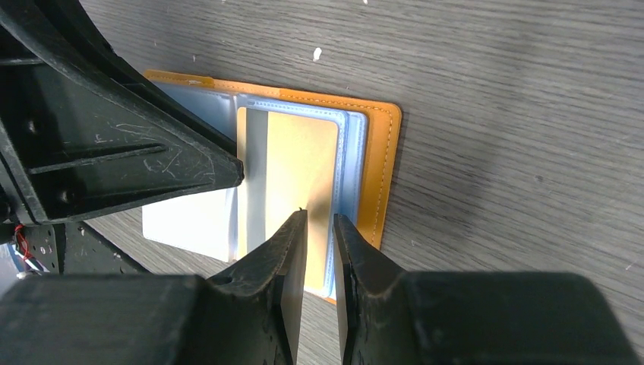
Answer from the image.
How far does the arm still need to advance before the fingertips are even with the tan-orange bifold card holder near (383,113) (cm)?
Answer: 2.6 cm.
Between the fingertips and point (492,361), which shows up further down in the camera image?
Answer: Point (492,361) is further down in the camera image.
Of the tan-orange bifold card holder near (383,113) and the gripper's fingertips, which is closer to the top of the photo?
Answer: The tan-orange bifold card holder near (383,113) is nearer the top of the photo than the gripper's fingertips.
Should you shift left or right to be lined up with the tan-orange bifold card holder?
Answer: Right, judging by the image.
